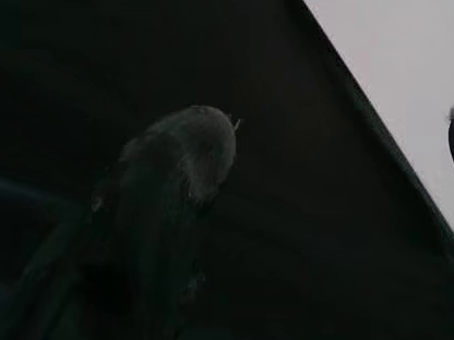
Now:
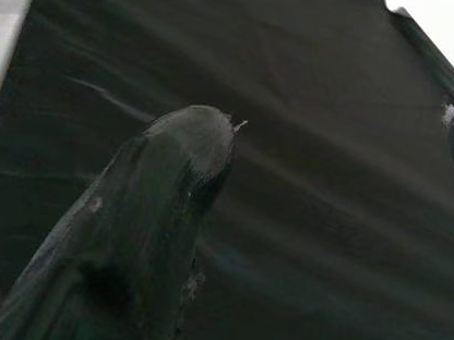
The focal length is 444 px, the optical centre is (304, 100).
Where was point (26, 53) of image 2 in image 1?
out of view
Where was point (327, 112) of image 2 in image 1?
hidden
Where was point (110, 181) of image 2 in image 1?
on the gripper
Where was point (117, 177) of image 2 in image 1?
on the gripper
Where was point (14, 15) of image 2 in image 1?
out of view
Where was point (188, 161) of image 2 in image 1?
on the gripper
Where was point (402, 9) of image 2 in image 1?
out of view
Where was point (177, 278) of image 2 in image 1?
on the gripper
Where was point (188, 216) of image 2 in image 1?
on the gripper
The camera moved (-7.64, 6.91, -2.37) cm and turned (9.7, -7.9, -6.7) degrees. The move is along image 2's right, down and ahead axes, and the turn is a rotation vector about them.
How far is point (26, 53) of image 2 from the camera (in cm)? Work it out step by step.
In image 1: out of view, so can't triangulate
Depth ~ 38.3 cm
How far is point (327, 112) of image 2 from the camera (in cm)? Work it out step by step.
In image 1: hidden, so can't triangulate
Depth ~ 43.5 cm
